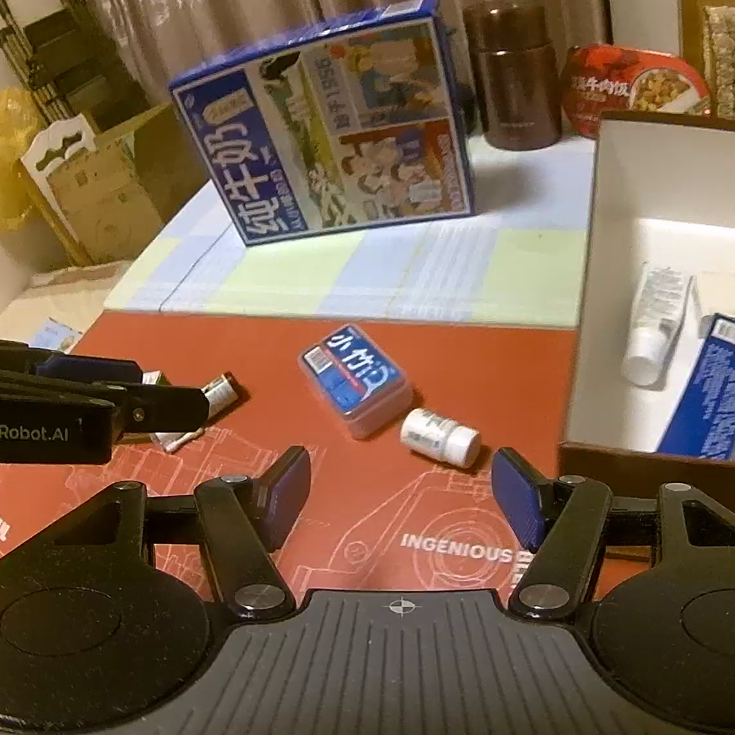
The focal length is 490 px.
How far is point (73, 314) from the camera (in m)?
1.135
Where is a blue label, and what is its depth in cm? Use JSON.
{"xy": [355, 378], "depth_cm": 33.9}
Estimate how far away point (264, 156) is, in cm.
46.6
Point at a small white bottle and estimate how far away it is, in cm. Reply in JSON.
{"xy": [441, 435], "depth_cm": 29.6}
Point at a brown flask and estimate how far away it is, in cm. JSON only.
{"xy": [516, 74], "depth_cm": 51.6}
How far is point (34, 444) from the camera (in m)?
0.104
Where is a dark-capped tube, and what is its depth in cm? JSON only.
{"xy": [221, 392], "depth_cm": 37.6}
